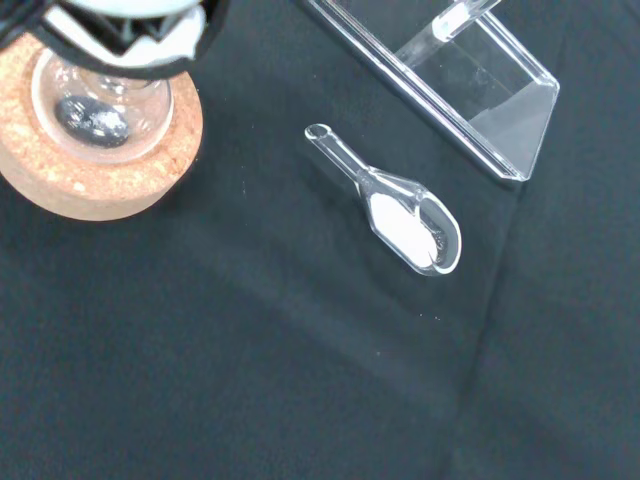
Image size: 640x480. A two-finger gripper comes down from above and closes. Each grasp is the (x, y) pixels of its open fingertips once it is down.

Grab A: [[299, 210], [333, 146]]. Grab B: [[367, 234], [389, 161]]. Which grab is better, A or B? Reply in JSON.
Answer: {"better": "B", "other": "off_balance"}

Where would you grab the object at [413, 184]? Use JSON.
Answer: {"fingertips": [[363, 219], [399, 173]]}

